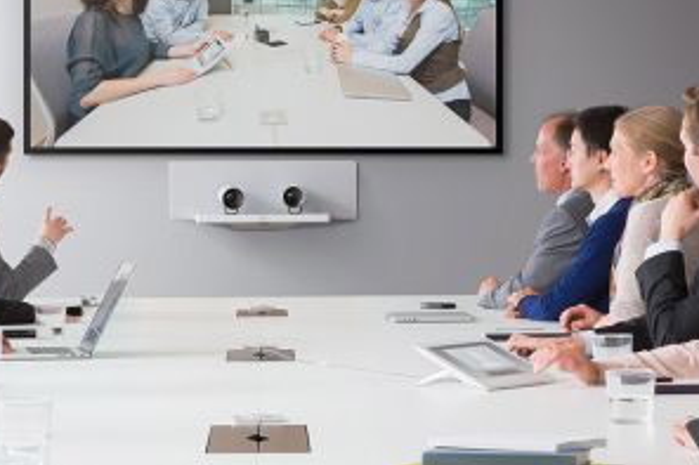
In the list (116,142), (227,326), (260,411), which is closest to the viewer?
(260,411)

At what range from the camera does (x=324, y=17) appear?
27.2ft

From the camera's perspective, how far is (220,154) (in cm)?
829

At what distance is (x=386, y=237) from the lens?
333 inches

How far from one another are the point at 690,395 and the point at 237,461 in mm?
1209

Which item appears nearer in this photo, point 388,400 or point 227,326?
point 388,400

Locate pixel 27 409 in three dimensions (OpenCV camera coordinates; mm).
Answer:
(-437, 240, 2471)

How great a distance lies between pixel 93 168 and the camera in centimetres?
829

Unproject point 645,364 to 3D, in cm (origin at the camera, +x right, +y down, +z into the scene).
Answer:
(65, 29, 409)

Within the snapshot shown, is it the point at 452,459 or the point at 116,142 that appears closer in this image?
the point at 452,459

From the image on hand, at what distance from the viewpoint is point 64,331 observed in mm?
5176

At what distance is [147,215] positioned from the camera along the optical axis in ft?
27.3

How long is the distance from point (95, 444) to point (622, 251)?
2.58m

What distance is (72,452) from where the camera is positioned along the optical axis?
299cm

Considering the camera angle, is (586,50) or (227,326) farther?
(586,50)

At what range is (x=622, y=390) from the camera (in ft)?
10.9

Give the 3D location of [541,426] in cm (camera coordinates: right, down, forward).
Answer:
(35, 35, 338)

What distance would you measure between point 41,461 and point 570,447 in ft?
2.65

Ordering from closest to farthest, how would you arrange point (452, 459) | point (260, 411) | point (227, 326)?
point (452, 459) < point (260, 411) < point (227, 326)

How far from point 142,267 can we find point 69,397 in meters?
4.74

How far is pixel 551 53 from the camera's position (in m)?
8.39

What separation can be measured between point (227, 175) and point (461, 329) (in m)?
3.21

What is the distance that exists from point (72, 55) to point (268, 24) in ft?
2.96
